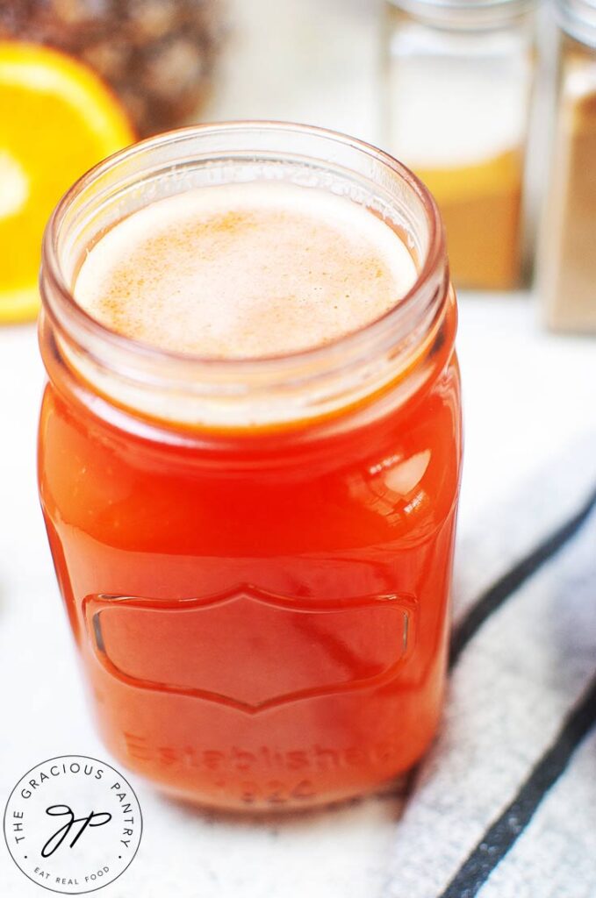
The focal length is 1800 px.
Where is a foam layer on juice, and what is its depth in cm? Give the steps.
Pixel: (245, 271)
Endpoints: (75, 285), (412, 260)
Size in pixels = √((412 − 75)² + (285 − 260)²) = 338 px
Real size ≈ 6.4 cm
Depth = focal length × real size ÷ size in pixels = 1800 × 6.4 ÷ 338 = 34.1 cm
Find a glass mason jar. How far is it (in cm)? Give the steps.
Pixel: (254, 500)
Endpoints: (233, 123), (270, 808)
Size in pixels = √((270 − 233)² + (808 − 123)²) = 686 px
Real size ≈ 12.5 cm
Depth = focal length × real size ÷ size in pixels = 1800 × 12.5 ÷ 686 = 32.8 cm
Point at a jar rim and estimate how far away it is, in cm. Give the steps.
Pixel: (260, 365)
Endpoints: (40, 282), (443, 267)
Size in pixels = √((443 − 40)² + (282 − 267)²) = 403 px
Real size ≈ 6.9 cm
Depth = focal length × real size ÷ size in pixels = 1800 × 6.9 ÷ 403 = 30.8 cm
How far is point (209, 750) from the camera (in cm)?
36.1
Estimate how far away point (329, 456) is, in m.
0.31
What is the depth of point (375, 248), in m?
0.34
